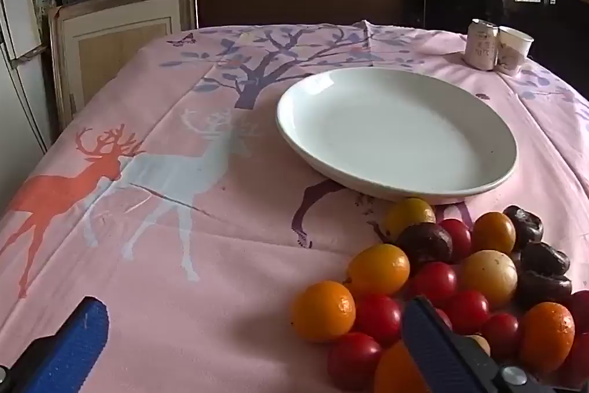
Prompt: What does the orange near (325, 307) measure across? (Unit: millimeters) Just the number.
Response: 37

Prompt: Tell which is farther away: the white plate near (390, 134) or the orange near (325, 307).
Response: white plate

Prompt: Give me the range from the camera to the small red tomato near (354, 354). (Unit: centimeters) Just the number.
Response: 16.9

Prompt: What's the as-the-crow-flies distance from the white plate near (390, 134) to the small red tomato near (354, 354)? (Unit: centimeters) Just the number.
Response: 26.5

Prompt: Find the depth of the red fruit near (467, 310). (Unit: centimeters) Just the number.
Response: 18.1

